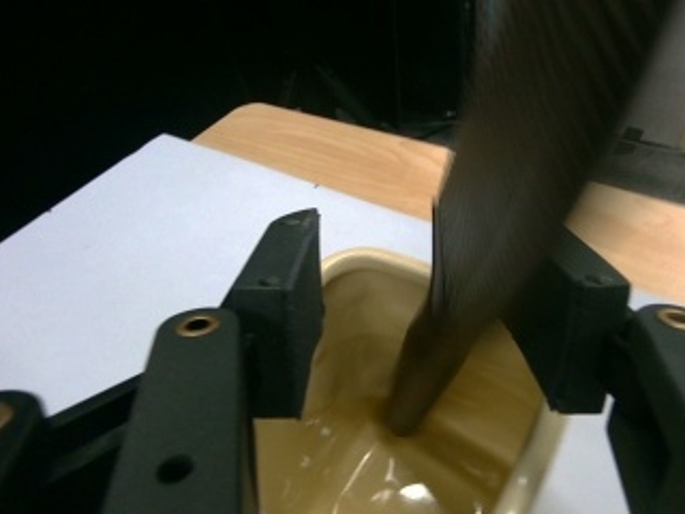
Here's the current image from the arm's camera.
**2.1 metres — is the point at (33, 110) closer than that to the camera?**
Yes.

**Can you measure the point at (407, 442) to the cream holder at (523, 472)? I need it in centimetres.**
12.1 centimetres.

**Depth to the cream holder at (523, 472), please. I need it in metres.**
0.093 metres.

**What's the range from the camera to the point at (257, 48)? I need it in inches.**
49.2 inches.

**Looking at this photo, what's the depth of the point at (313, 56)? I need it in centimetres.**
132.8 centimetres.

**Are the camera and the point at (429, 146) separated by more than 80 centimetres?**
No.

